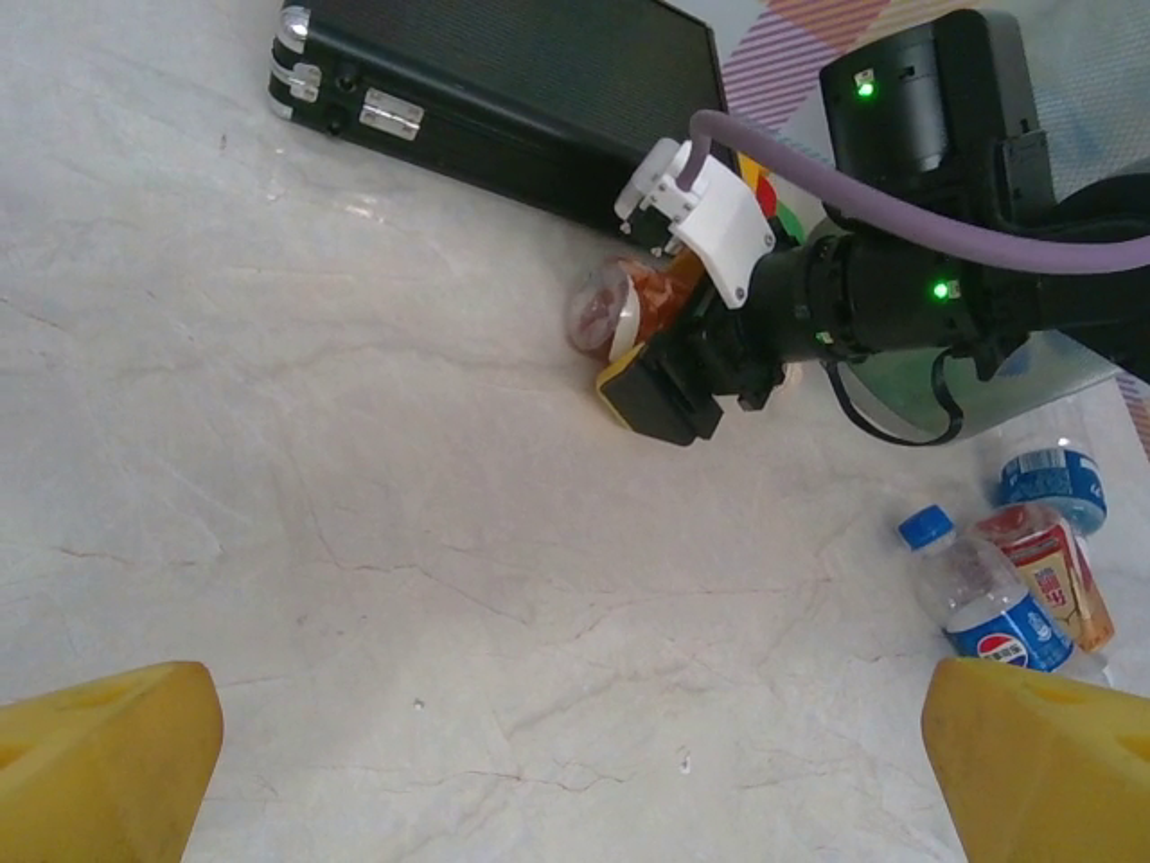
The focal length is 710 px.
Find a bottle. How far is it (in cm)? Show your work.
Pixel: (973, 592)
Opposite edges: (955, 647), (1025, 585)
Span in pixels = sqrt((1025 - 955)^2 + (647 - 585)^2) = 94 px
Real span ≈ 5.8 cm
Distance = focal length * real span / span in pixels = 710 * 5.8 / 94 = 43.8 cm
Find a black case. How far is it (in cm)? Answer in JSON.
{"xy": [536, 99], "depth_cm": 40.9}
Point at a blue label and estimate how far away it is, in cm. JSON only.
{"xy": [1039, 475], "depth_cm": 53.0}
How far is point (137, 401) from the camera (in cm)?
30.0
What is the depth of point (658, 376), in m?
0.357
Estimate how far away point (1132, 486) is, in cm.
68.4
